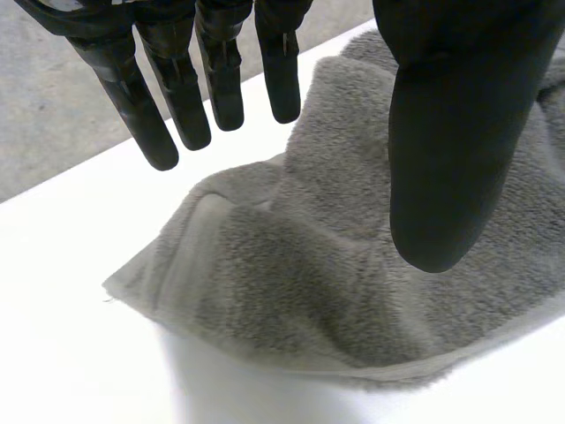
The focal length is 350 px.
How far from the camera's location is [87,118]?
575mm

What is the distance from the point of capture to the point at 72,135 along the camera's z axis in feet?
1.875

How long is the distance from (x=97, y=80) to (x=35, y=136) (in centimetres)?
13.2

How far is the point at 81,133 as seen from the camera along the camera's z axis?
1.896 ft

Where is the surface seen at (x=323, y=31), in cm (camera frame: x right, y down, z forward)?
(9.0, -40.9, 76.8)

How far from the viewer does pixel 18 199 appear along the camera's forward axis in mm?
529

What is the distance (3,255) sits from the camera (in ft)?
1.373

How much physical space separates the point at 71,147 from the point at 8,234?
0.185m

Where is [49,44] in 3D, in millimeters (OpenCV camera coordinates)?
(-352, -257, 517)

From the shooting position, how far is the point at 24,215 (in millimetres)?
487

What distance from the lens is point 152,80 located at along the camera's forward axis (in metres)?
0.608

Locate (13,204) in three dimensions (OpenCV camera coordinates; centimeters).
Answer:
(-40.8, -1.6, 51.9)

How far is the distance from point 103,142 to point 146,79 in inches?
5.25

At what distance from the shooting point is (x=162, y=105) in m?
0.633

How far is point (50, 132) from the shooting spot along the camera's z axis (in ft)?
1.816
